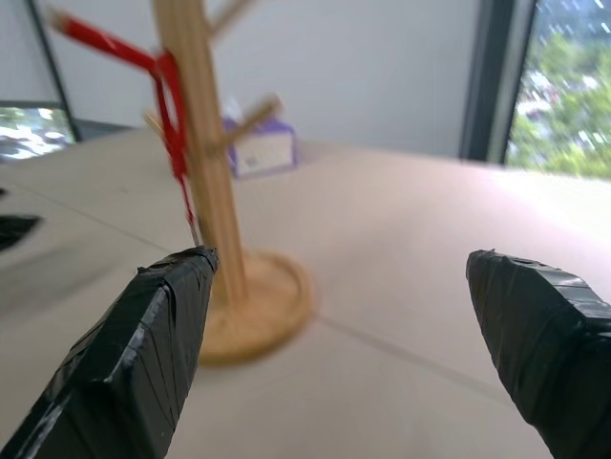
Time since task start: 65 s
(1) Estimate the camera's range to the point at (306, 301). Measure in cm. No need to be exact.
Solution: About 31 centimeters
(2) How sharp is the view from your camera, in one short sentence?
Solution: The scene beyond the gripper is quite blurry.
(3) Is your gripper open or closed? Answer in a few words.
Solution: It is open.
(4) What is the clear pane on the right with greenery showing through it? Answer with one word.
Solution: Window
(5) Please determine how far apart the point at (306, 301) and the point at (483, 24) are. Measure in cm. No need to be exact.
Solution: About 62 centimeters
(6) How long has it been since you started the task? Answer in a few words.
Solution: 65 seconds
